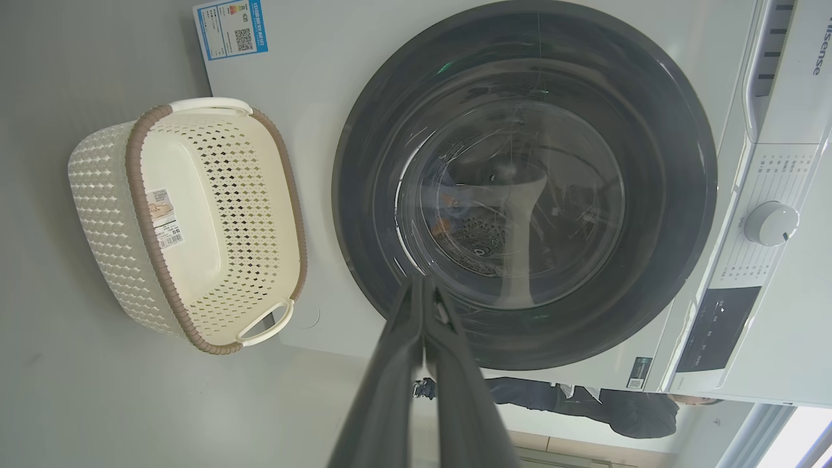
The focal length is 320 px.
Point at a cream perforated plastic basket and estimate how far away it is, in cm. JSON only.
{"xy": [189, 164], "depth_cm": 42.5}
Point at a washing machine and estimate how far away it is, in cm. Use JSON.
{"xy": [527, 137], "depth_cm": 38.6}
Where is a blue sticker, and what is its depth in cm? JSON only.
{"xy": [232, 28], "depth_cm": 37.7}
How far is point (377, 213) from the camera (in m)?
0.419
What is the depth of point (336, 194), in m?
0.409
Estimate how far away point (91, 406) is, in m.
0.318
